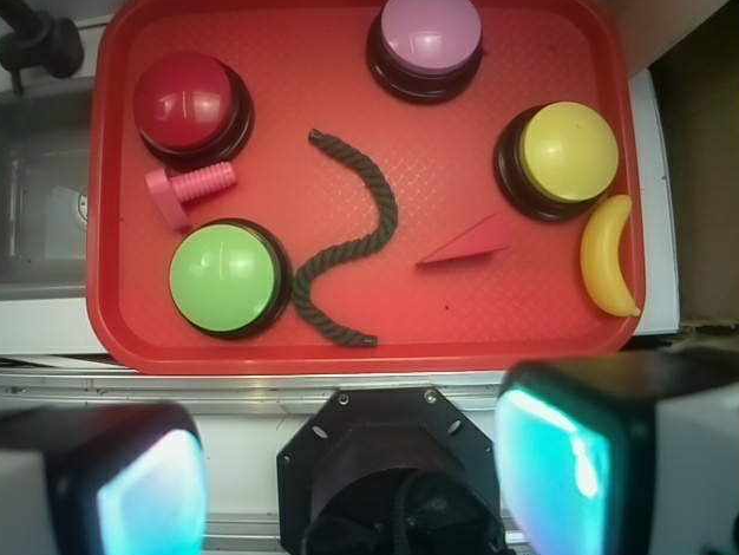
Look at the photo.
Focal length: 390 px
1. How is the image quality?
The tray and its contents are fairly clear, but the gripper fingers up close are blurry and glowing bright.
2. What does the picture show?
A red tray seen from above holds four colored push buttons, a dark rope, a pink bolt, a reddish wedge and a toy banana, with a gripper's fingers at the bottom.
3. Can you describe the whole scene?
A red tray holding push buttons, a piece of rope and a few plastic objects sits on a light surface, with part of a metal sink and a dark faucet on the left. At the bottom, two blurry gripper fingers with glowing bluish-green faces flank a black mount. A brown area that looks like cardboard is visible on the right.
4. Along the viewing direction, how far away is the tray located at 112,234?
About 0.281m from the camera.
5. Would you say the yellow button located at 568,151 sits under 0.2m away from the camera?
nope
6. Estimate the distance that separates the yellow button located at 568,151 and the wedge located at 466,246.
Close to 0.094m.
